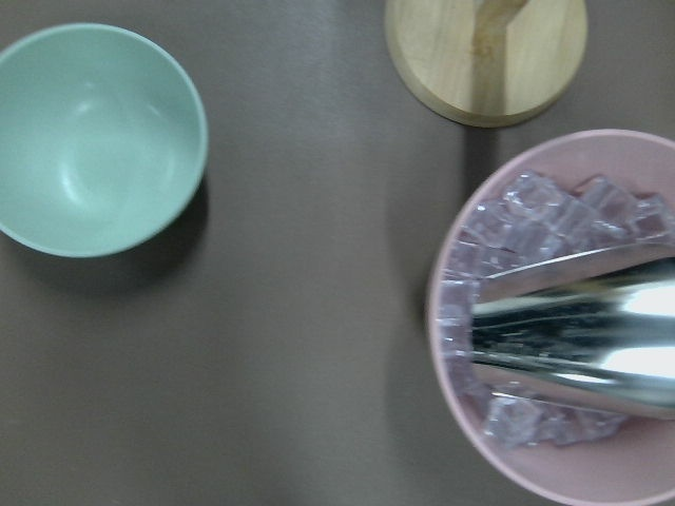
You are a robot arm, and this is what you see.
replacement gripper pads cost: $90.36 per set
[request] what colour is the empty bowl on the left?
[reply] It's a pale mint green.
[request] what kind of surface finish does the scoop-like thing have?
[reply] shiny, reflective metal
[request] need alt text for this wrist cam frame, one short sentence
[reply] An empty bowl sits across a table from a bowl of ice cubes with a metal scoop in it.
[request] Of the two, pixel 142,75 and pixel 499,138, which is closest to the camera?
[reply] Pixel 142,75.
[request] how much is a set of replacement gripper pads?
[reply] A set costs $90.36.
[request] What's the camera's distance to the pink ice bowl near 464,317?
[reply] 26.5 cm.
